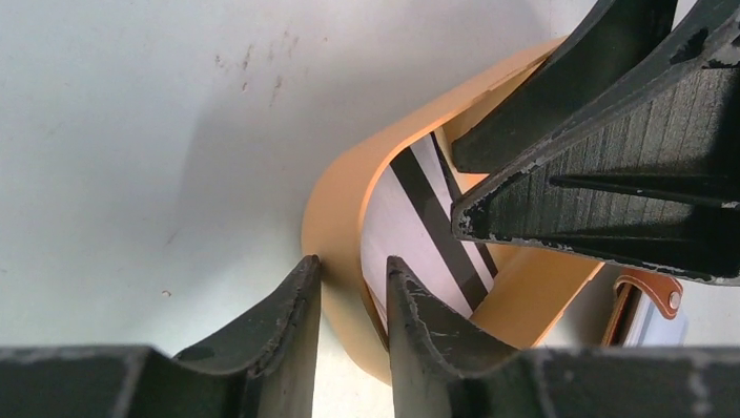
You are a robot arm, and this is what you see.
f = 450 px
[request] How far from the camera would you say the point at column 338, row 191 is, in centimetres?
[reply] ~14.5 cm
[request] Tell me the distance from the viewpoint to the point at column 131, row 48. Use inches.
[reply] ~5.3 in
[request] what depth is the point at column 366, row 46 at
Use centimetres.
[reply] ~18.5 cm
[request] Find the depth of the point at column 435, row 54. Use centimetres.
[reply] ~20.9 cm
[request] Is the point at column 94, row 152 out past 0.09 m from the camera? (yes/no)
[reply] yes
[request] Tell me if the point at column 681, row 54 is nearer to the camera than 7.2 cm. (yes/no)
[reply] no
